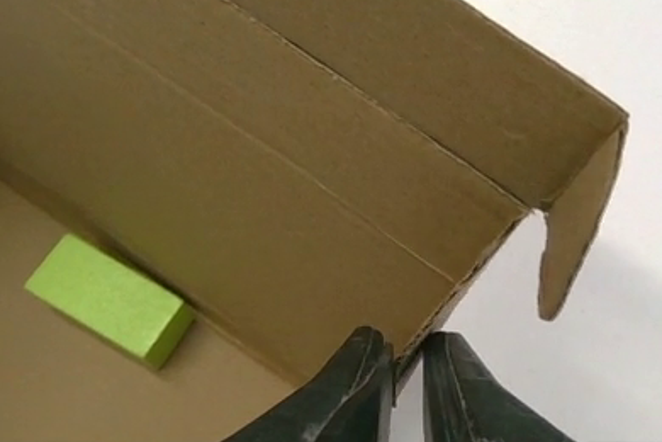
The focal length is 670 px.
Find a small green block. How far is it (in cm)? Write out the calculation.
Position in the image: (84, 283)
Opposite edges: (46, 259), (178, 340)
Size in pixels = √((178 - 46)² + (340 - 259)²) = 155 px
Actual size ≈ 5.4 cm
Distance from the camera = focal length × actual size / size in pixels = 670 × 5.4 / 155 = 23.3 cm
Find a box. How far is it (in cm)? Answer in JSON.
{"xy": [177, 70], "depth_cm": 16.0}
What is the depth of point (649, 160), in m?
0.314
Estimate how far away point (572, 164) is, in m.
0.128
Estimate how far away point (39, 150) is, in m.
0.225
